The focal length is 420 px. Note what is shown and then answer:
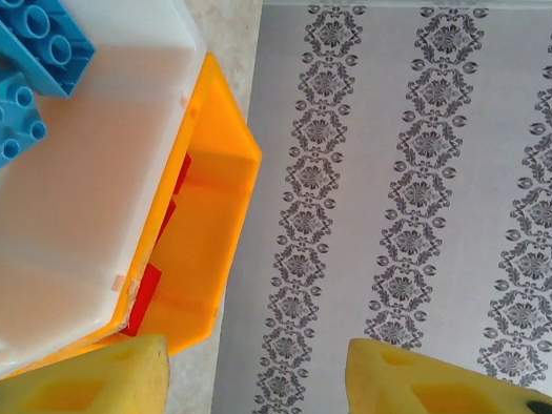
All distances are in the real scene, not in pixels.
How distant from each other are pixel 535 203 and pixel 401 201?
0.142 m

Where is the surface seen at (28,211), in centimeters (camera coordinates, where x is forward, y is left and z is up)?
(18.8, 11.7, -0.2)

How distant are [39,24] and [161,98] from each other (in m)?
0.060

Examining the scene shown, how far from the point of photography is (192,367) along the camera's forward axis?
45.7cm

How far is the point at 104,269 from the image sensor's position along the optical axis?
0.171 m

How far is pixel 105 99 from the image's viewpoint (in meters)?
0.202

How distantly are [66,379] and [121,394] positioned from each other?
0.013 meters

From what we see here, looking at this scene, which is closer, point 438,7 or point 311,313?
point 438,7

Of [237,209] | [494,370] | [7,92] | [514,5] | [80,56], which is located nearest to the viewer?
[7,92]

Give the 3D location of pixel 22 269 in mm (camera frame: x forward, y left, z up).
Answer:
(179, 114, -28)

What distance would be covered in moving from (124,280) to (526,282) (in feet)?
1.531

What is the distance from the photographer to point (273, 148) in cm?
54.9

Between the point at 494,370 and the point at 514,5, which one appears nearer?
the point at 514,5

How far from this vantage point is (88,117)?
201mm

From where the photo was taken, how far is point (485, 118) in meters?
0.474

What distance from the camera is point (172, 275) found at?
29.5 centimetres

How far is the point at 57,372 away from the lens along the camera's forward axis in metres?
0.070
